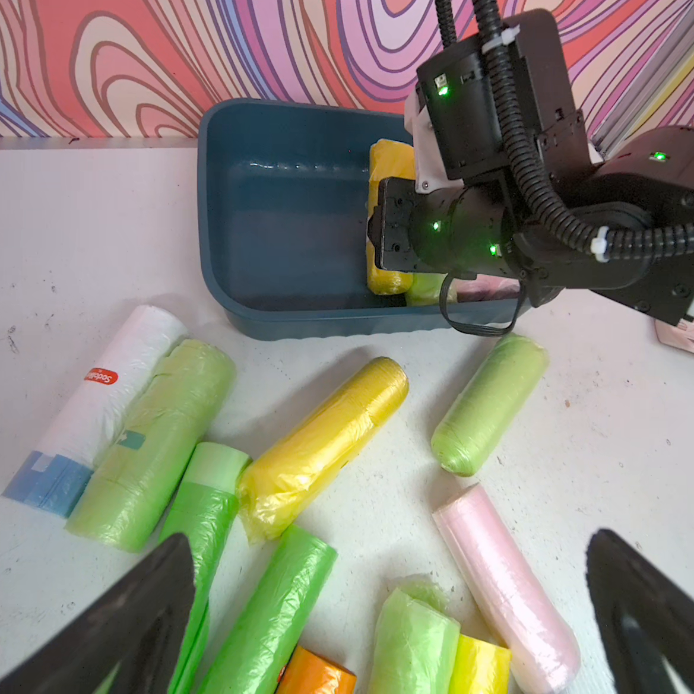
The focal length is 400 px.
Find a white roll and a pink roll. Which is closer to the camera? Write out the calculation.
White roll: pixel (48, 482), depth ≈ 24.7 cm
Pink roll: pixel (516, 606), depth ≈ 28.6 cm
Depths: 24.7 < 28.6
Closer to the camera: white roll
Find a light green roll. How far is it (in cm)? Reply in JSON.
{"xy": [116, 514], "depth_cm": 24.5}
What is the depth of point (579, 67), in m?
0.597
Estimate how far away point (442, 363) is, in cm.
41.4
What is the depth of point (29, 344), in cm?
32.0
